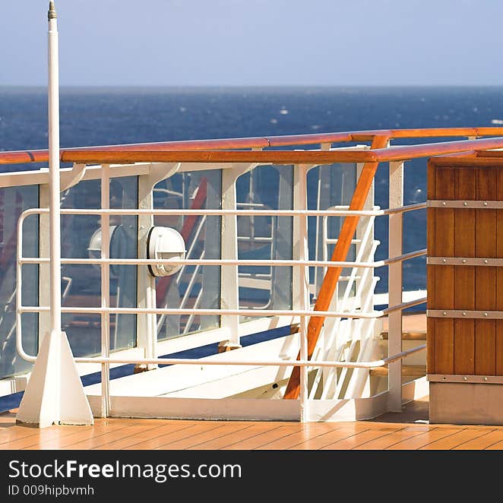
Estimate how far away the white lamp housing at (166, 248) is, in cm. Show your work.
Endpoints: (165, 226), (165, 276)
True size ≈ 22.1 cm
Size in the image = 276 - 226 = 50 px
Focal length ≈ 2620 px
Distance = focal length * true size / size in the image = 2620 * 22.1 / 50 = 1158.0 cm
